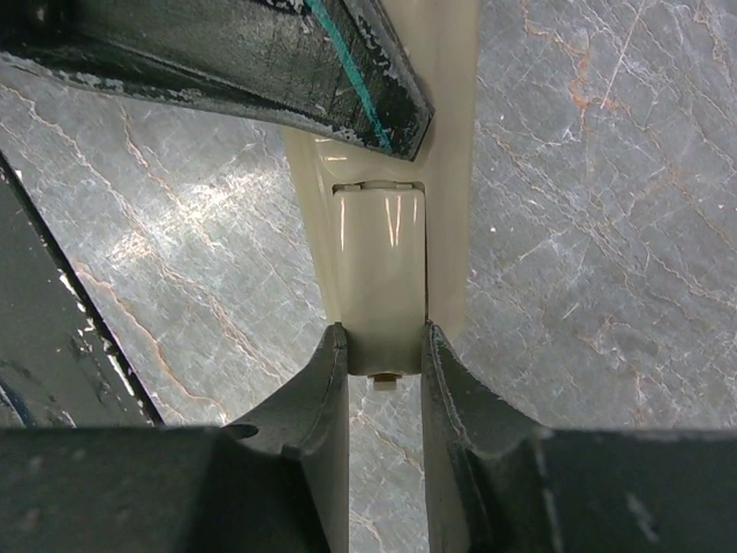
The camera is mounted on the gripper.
What's the extra depth of the surface at (706,356) beyond the surface at (326,239)?
I'd say 14.6 cm.
How long would a straight line from the surface at (706,356) to the surface at (686,104) be?
Somewhere around 14.7 cm.
What depth does the camera see the surface at (388,342) at?
About 14.4 cm from the camera.
Please tell me the depth of the surface at (83,118) as seen from the camera.
Its depth is about 27.9 cm.
What is the depth value of the surface at (686,104)?
About 27.3 cm.
